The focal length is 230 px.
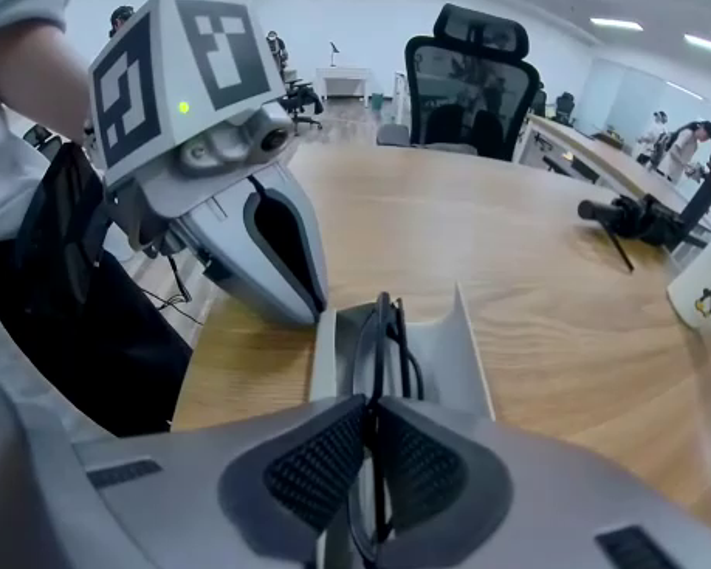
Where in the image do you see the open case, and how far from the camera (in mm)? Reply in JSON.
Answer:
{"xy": [470, 349], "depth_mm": 163}

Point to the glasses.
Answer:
(384, 331)

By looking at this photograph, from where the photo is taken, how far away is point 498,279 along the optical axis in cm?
20.5

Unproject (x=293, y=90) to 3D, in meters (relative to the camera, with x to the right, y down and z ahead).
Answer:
(-0.819, -2.405, 2.363)

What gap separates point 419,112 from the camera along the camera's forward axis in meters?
0.688

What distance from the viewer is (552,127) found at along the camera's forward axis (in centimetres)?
87.4

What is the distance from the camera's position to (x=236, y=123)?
0.102 metres

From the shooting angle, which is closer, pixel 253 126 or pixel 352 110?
pixel 253 126

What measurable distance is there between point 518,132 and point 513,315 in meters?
0.932

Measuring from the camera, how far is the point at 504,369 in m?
0.151

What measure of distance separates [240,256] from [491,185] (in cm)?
38.5

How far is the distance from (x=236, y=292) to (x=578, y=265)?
0.362 m

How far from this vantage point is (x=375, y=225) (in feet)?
0.839

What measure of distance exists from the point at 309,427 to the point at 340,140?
304.7 centimetres

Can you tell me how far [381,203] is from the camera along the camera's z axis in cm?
28.3

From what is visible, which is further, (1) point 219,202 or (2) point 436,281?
(2) point 436,281

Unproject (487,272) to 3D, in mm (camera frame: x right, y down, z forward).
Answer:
(132, -12, 211)

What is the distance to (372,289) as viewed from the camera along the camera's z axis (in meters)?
0.201

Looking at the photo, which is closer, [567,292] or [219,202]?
[219,202]
